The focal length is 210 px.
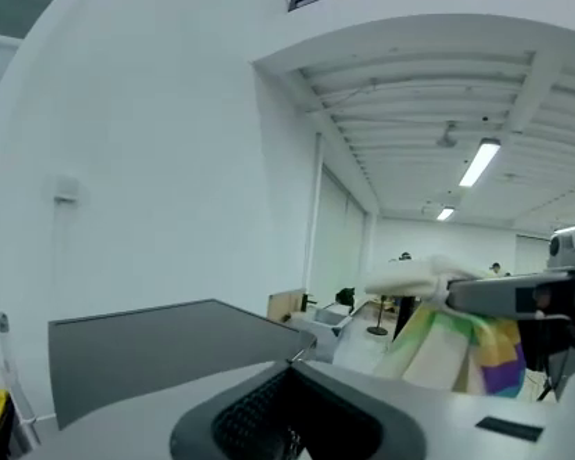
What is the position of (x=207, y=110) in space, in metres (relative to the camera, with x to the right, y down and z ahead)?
(-0.442, -0.681, 1.073)

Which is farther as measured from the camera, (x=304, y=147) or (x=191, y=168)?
(x=304, y=147)

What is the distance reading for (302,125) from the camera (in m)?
2.035

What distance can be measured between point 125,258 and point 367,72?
7.070 feet

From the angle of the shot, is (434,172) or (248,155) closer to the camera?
(248,155)

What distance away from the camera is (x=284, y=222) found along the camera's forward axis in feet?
6.019

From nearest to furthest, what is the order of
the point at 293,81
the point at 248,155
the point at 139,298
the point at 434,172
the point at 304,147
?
1. the point at 139,298
2. the point at 248,155
3. the point at 293,81
4. the point at 304,147
5. the point at 434,172

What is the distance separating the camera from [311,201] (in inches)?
89.60

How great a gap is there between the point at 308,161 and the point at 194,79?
4.602 feet

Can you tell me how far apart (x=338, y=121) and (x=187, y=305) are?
2498 millimetres

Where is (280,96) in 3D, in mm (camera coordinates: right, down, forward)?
(-57, -1150, 1672)

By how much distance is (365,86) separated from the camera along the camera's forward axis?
1721mm

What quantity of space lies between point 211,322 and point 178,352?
211 mm

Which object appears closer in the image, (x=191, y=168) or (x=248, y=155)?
(x=191, y=168)

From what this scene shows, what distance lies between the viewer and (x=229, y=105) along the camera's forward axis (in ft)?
3.957

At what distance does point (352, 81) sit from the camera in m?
1.698

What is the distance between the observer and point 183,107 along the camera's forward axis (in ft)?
3.100

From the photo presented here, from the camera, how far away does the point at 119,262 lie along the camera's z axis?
720 millimetres

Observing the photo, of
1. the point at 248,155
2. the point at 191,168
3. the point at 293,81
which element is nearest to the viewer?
the point at 191,168

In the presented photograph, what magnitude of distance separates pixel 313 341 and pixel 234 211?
97.5 cm

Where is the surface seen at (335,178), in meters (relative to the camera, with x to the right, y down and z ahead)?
(0.787, -0.860, 3.378)

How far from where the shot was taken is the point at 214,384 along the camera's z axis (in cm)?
7.5

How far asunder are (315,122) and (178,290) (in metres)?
2.082
